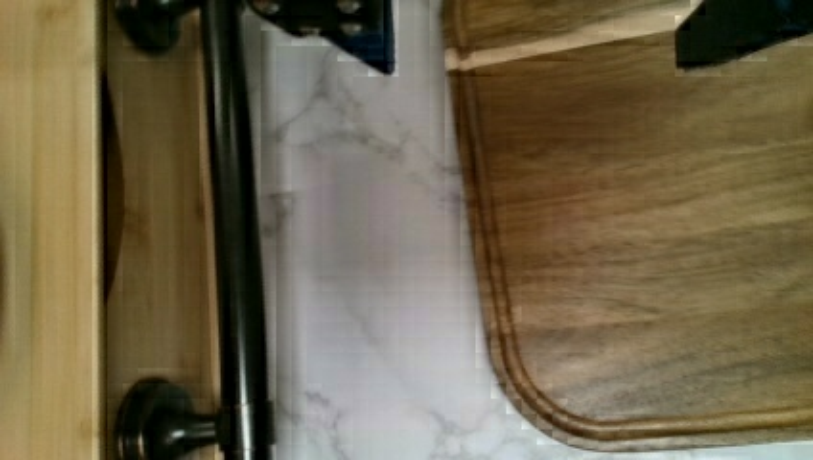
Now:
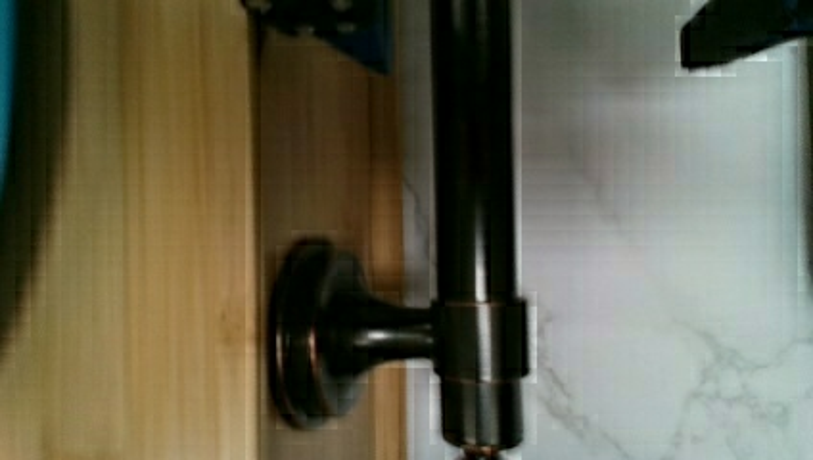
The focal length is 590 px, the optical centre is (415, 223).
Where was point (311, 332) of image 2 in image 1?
[140, 435]
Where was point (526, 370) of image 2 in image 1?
[273, 441]
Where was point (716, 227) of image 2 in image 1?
[433, 341]
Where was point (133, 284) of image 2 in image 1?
[34, 412]
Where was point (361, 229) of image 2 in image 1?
[198, 366]
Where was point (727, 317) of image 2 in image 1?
[446, 400]
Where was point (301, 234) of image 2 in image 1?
[141, 375]
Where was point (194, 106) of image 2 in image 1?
[68, 315]
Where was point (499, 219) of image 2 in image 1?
[253, 355]
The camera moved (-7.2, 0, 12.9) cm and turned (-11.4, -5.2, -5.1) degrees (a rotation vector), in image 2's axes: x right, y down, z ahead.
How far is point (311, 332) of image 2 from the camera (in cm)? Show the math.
Match in image 1: (140, 435)
Lens distortion: small
Without the rotation = (140, 435) rotated by (11.4, 5.2, 5.1) degrees = (202, 284)
Disparity in x = 202 - 311 = -109 px
Pixels from centre = 202 - 415 = -213 px
Depth = (focal length * move right - pixels from centre * move ahead) / disparity = (590 * (-7.2) - (-213) * 12.9) / (-109) = (-4248 - (-2747.7)) / (-109) = -1500.3 / (-109) = 13.8 cm
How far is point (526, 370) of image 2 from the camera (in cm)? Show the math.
Match in image 1: (273, 441)
Lens distortion: small
Without the rotation = (273, 441) rotated by (11.4, 5.2, 5.1) degrees = (322, 303)
Disparity in x = 322 - 526 = -204 px
Pixels from centre = 322 - 415 = -93 px
Depth = (focal length * move right - pixels from centre * move ahead) / disparity = (590 * (-7.2) - (-93) * 12.9) / (-204) = (-4248 - (-1199.7)) / (-204) = -3048.3 / (-204) = 14.9 cm
